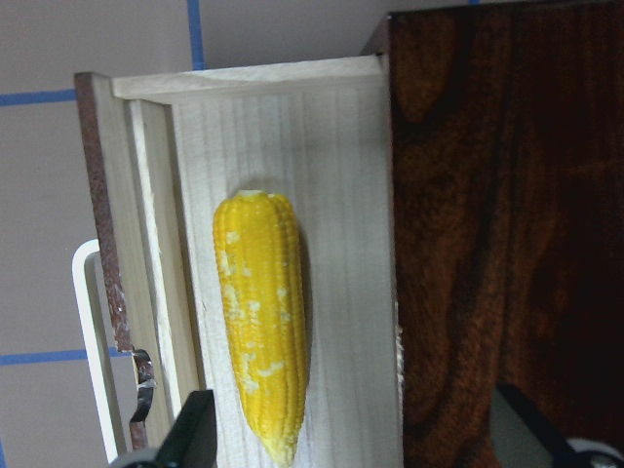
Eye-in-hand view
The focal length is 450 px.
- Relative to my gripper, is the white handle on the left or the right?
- left
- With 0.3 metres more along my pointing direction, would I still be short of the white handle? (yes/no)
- no
